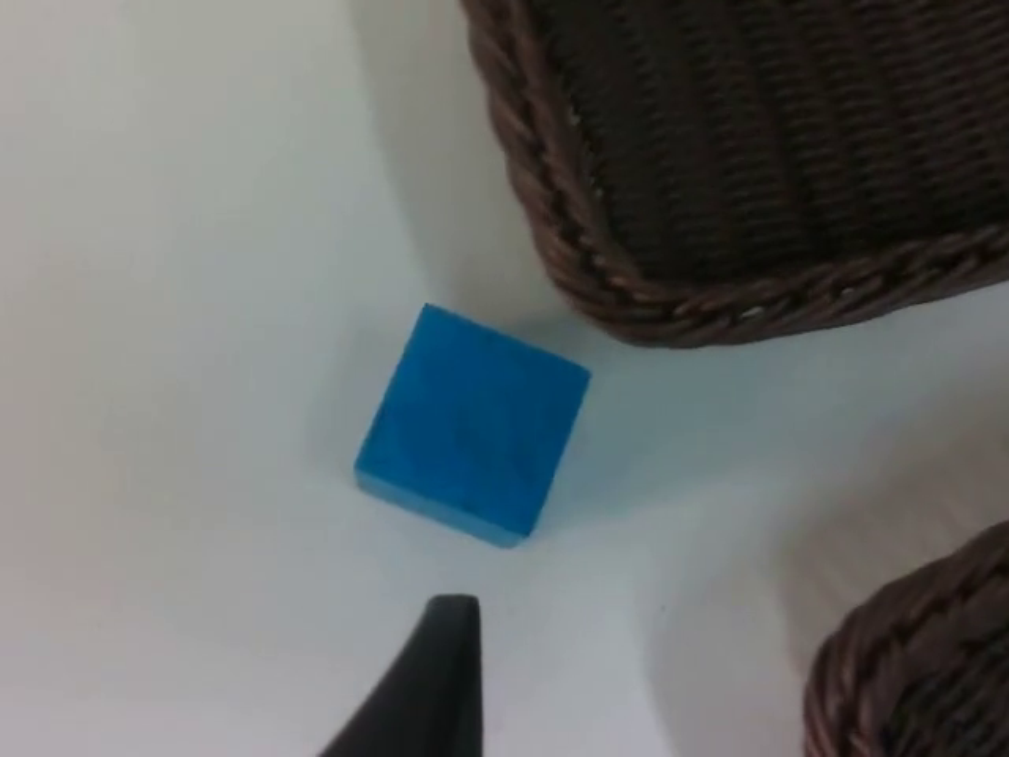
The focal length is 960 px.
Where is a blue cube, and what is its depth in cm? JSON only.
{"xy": [475, 418], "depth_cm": 25.5}
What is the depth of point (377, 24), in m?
0.337
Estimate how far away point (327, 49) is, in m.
0.332
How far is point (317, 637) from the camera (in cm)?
28.3
